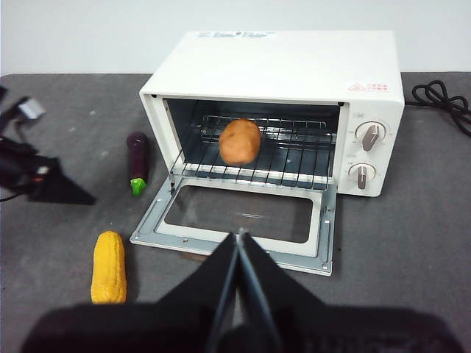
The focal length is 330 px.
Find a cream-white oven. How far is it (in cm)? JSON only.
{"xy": [294, 59], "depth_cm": 50.3}
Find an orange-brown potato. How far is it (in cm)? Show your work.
Location: (241, 140)
Edge pixels: (239, 118), (239, 165)
Size in pixels = 165 − 118 = 47 px
Real size ≈ 7.5 cm
Distance from the camera = focal length × real size ÷ size in pixels = 330 × 7.5 ÷ 47 = 52.7 cm
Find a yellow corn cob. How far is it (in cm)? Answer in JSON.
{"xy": [108, 267], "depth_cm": 47.0}
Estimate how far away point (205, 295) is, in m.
0.08
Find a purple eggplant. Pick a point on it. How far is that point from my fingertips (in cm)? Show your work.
Where the fingertips would meet: pixel (241, 239), depth ≈ 13.4 cm
Purple eggplant: pixel (137, 161), depth ≈ 63.9 cm
Ahead = object depth − fingertip depth = 63.9 − 13.4 = 50.5 cm
Right of the fingertips ≈ -20.1 cm
Down from the fingertips ≈ -5.3 cm
Distance = √(ahead² + right² + down²) = √(50.5² + (-20.1)² + (-5.3)²) = 54.6 cm
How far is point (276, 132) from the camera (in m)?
0.64
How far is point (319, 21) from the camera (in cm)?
76.5
